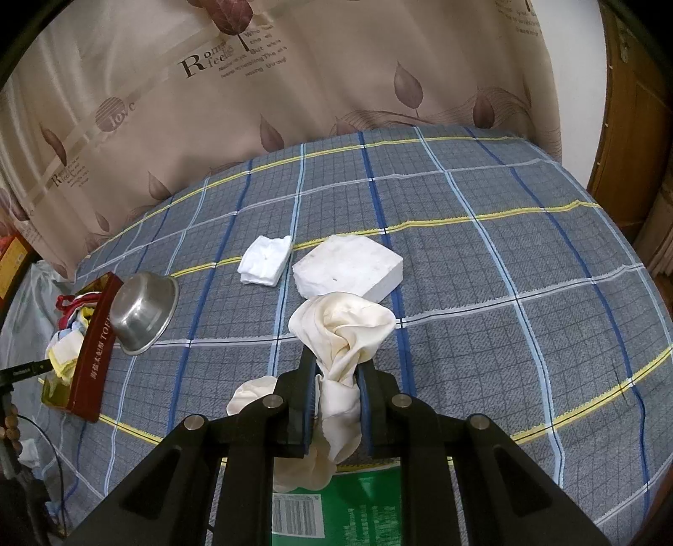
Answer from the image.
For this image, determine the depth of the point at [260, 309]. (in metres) About 0.240 m.
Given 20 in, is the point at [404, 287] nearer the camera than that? Yep.
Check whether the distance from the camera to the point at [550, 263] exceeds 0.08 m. Yep.
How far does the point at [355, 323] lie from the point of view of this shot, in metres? About 0.116 m.
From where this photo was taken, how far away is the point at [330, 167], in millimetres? About 376 mm.
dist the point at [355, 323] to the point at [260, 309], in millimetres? About 148 mm.
